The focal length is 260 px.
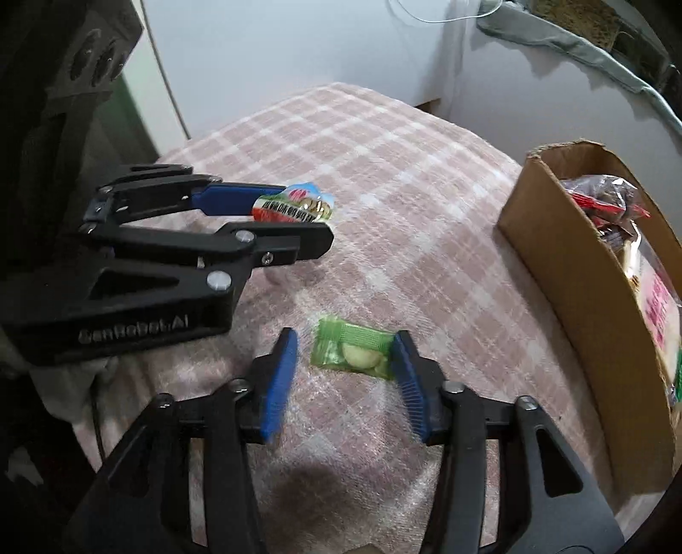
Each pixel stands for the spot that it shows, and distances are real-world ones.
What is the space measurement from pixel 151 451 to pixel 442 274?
15.5 centimetres

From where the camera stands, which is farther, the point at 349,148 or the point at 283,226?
the point at 349,148

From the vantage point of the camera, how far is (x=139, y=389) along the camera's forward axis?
0.108m

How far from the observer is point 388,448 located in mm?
98

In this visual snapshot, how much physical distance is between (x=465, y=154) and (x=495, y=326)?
16.0 centimetres

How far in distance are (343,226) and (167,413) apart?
0.456 ft

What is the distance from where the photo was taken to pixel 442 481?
4.3 centimetres

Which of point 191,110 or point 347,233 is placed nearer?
point 347,233

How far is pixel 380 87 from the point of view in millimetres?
414

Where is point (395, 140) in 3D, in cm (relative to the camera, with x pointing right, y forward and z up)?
(4.8, 21.5, 11.7)

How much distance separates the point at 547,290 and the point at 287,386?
0.157 metres

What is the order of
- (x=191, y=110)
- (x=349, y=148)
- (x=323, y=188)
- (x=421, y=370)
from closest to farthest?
1. (x=421, y=370)
2. (x=323, y=188)
3. (x=349, y=148)
4. (x=191, y=110)

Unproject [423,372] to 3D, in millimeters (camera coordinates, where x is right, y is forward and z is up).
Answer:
(28, 85, -36)

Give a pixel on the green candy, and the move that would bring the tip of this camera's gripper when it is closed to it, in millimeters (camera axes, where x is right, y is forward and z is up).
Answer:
(354, 353), offset (5, -8, -4)

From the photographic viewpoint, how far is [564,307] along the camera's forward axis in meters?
0.115

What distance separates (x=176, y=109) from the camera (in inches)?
8.51

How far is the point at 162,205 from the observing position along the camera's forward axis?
0.111 metres

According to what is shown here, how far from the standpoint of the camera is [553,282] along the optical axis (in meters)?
0.120
